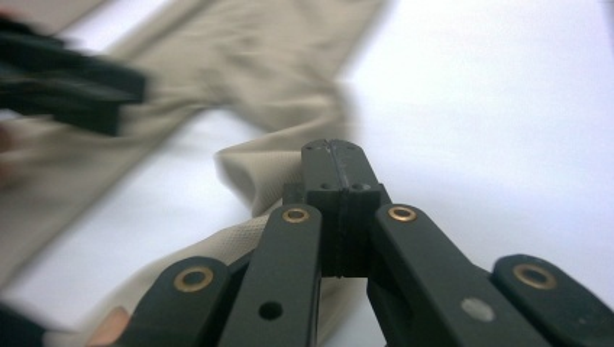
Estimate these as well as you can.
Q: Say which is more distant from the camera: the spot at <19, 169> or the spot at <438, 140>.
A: The spot at <19, 169>
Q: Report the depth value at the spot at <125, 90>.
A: Roughly 19.8cm
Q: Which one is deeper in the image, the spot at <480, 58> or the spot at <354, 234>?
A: The spot at <480, 58>
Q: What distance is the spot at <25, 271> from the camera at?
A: Roughly 19.4cm
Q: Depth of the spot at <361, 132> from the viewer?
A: Roughly 21.8cm
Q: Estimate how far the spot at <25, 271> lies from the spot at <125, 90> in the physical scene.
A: Roughly 12.8cm
